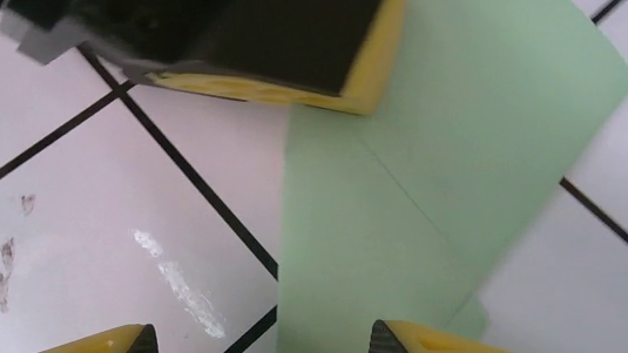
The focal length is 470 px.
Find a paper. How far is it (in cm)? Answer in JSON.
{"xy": [407, 198], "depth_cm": 16.4}
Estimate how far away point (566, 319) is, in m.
0.15
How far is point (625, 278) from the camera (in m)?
0.15
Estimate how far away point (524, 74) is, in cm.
18.2
